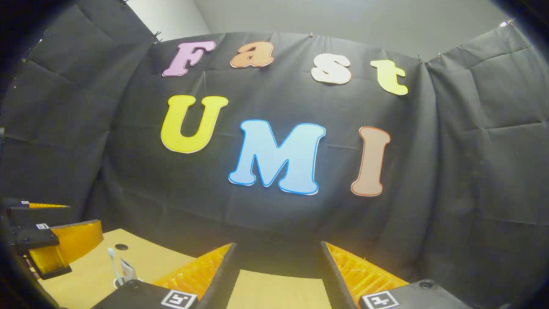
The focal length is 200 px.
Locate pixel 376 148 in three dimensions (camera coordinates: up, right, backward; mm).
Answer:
(31, 380, -671)

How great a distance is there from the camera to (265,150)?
0.740 m

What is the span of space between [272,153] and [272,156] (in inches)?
0.41

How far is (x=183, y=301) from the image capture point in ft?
0.173

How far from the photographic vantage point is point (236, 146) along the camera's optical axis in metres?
0.761

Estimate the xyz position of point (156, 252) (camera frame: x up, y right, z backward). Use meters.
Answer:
(-0.400, -0.454, -0.555)

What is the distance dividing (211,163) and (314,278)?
0.656 metres

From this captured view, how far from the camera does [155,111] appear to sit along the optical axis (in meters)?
0.849

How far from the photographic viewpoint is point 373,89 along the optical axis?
2.467ft

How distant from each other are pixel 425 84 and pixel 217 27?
211.4cm

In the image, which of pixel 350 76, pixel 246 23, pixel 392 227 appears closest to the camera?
pixel 392 227

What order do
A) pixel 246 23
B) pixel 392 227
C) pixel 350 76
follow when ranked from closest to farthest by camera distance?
pixel 392 227
pixel 350 76
pixel 246 23

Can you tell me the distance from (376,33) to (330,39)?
1048 millimetres

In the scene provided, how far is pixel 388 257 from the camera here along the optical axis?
58.2 centimetres

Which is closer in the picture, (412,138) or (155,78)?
(412,138)

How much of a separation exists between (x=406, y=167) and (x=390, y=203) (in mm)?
175

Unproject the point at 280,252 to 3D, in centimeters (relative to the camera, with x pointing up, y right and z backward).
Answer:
(-40.6, 1.7, -64.6)

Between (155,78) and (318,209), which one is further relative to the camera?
(155,78)

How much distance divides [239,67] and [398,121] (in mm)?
777

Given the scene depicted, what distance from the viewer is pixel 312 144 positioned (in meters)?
0.717

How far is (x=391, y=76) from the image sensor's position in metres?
0.762

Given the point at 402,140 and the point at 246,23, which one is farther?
the point at 246,23

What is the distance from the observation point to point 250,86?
827mm
